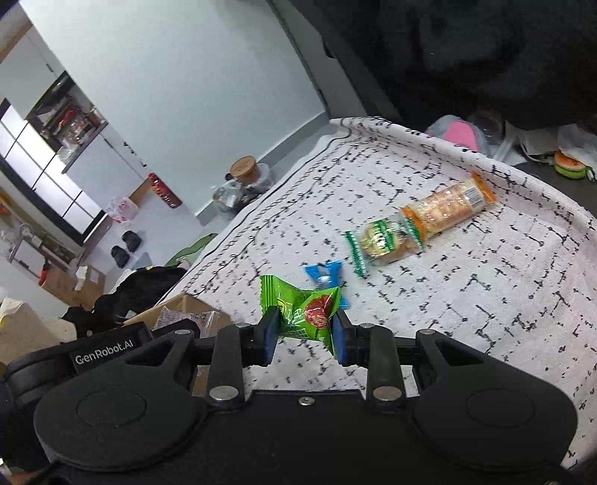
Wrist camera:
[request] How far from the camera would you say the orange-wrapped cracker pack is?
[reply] 0.275 m
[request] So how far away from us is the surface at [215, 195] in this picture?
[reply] 1.226 m
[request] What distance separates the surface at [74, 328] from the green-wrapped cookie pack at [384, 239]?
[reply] 1.211 m
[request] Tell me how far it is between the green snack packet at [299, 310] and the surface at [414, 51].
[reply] 0.352 m
